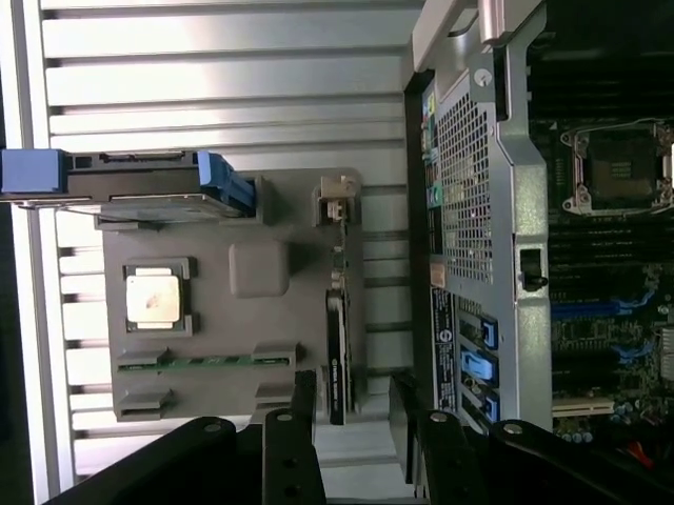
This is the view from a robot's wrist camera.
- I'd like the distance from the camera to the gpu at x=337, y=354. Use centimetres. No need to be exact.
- 28 centimetres
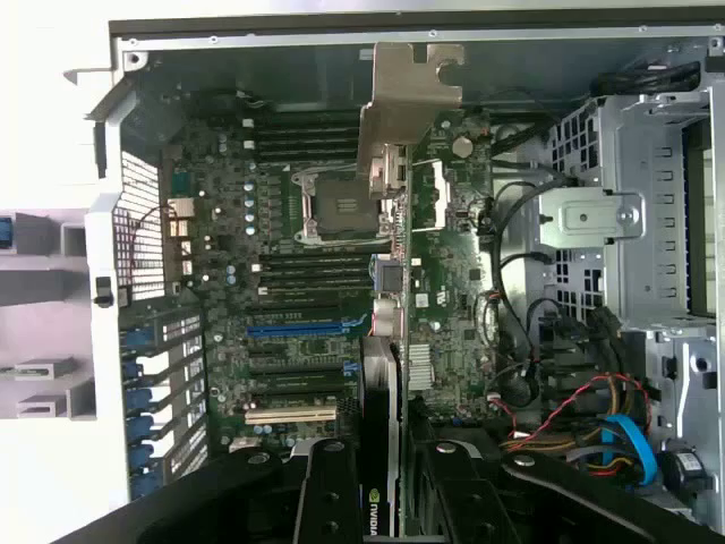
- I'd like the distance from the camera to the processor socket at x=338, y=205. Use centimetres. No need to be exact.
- 42 centimetres
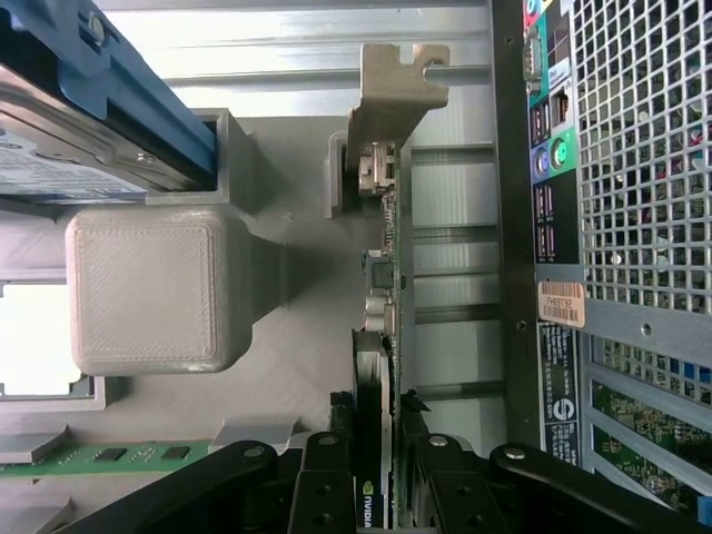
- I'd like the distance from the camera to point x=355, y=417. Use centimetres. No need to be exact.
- 13 centimetres
